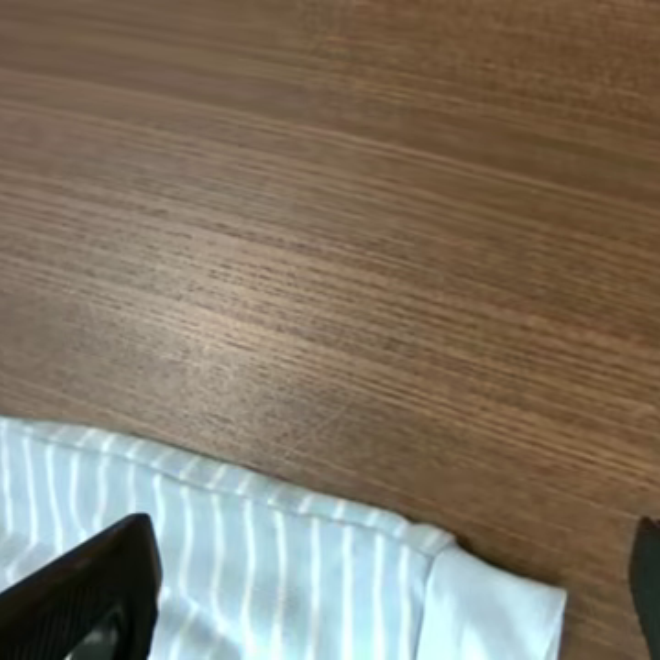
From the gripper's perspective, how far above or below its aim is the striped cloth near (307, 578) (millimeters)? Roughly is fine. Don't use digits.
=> sixty-five millimetres down
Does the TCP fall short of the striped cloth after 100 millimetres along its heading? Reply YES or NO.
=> NO
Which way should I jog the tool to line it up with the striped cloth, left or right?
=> left
